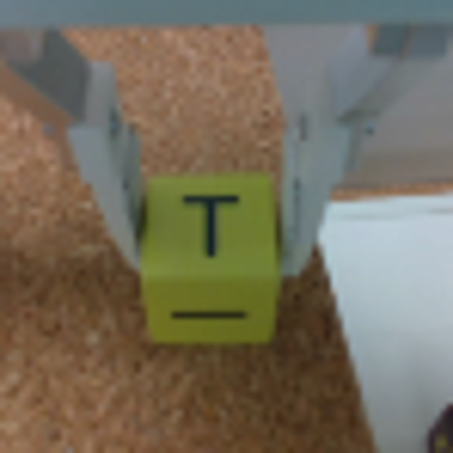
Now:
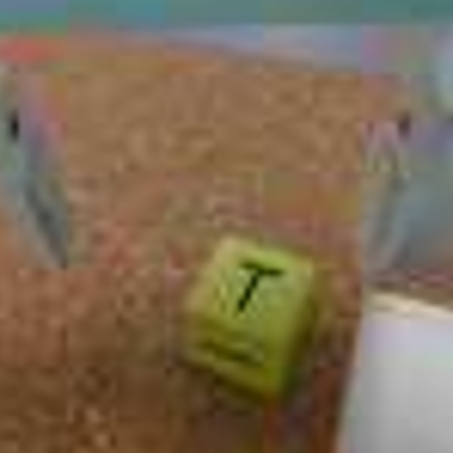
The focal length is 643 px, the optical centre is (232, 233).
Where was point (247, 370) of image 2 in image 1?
[233, 325]
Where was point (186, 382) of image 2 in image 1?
[161, 368]
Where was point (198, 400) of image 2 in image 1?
[186, 384]
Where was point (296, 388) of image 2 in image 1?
[289, 326]
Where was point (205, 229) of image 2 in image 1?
hidden
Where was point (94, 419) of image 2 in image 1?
out of view
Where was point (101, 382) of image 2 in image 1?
[54, 411]
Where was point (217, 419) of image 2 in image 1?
[217, 396]
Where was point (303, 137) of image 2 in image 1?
[165, 51]
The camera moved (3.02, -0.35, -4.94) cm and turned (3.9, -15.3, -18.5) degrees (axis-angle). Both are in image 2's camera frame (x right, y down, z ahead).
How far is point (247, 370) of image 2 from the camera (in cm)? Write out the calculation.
In image 1: (233, 325)
Lens distortion: small
Corrected for the turn = (233, 325) rotated by (-3.9, 15.3, 18.5) degrees = (369, 397)
Parallax in x = 369 - 247 = 122 px
Pixels from centre = 369 - 232 = 137 px
Depth = (focal length × move right - pixels from centre × move ahead) / parallax = (643 × 3.02 - 137 × (-4.94)) / 122 = (1941.86 - (-676.78)) / 122 = 2618.64 / 122 = 21.5 cm
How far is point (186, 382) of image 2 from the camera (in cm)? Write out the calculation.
In image 1: (161, 368)
Lens distortion: small
Corrected for the turn = (161, 368) rotated by (-3.9, 15.3, 18.5) degrees = (284, 411)
Parallax in x = 284 - 186 = 98 px
Pixels from centre = 284 - 232 = 52 px
Depth = (focal length × move right - pixels from centre × move ahead) / parallax = (643 × 3.02 - 52 × (-4.94)) / 98 = (1941.86 - (-256.88)) / 98 = 2198.74 / 98 = 22.4 cm
